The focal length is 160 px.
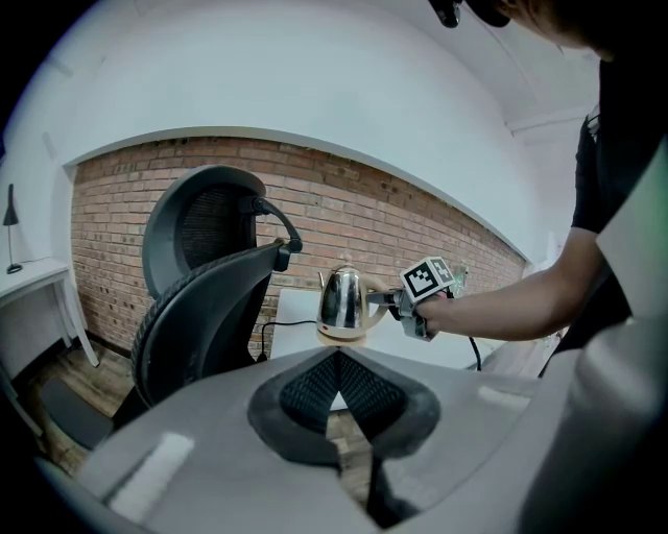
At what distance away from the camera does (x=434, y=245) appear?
1.006 metres

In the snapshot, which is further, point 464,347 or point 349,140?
point 349,140

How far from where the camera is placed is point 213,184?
0.151m

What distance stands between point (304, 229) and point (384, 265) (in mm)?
501

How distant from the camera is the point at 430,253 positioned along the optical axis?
3.309 ft

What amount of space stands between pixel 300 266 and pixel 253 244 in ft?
1.648

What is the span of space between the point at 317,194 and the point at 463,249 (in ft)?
4.068

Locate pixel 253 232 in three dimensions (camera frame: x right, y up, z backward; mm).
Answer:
(-161, 63, -269)

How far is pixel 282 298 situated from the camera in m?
0.651

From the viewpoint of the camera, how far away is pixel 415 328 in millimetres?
300

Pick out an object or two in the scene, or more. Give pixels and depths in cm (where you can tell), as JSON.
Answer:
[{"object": "kettle", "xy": [340, 296], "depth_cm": 40.1}, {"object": "black cord", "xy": [293, 322]}]

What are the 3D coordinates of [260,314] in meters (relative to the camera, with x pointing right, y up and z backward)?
(-0.415, -0.257, -0.760)

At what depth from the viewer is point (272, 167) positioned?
64.9 centimetres

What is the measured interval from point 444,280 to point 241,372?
0.313 meters

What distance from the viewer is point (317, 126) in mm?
537

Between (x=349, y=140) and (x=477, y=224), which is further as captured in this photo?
(x=477, y=224)

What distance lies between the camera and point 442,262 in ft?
0.955

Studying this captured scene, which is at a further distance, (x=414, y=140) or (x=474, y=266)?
(x=474, y=266)
